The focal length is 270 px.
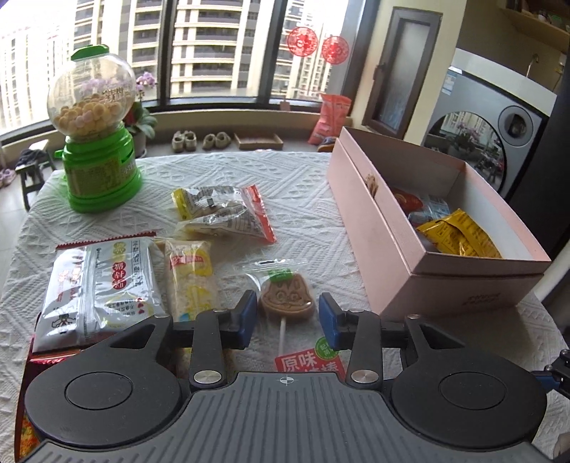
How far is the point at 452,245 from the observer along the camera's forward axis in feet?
0.738

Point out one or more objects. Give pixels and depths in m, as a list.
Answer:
- pink cardboard box [392,246]: 0.162 m
- brown wrapped lollipop [287,301]: 0.153 m

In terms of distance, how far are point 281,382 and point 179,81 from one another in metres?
1.820

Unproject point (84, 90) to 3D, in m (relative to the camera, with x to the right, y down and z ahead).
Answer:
(-0.159, -0.114, 0.142)

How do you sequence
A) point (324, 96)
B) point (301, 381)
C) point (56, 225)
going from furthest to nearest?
point (324, 96) > point (56, 225) > point (301, 381)

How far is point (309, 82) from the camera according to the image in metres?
1.722

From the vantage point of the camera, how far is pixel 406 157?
11.56 inches

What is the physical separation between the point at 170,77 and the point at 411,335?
177.9 cm

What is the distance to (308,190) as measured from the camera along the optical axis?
28.4 cm

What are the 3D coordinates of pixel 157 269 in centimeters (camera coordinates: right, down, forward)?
(-8.2, 2.2, 15.6)

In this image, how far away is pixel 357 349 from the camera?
0.073m

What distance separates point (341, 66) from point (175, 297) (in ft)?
6.829

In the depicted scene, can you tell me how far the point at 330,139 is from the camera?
1700 millimetres

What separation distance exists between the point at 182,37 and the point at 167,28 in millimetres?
131

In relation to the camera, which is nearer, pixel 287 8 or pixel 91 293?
pixel 91 293

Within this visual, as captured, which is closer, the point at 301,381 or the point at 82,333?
the point at 301,381

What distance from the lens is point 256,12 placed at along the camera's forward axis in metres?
1.243

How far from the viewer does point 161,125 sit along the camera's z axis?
1.425 meters
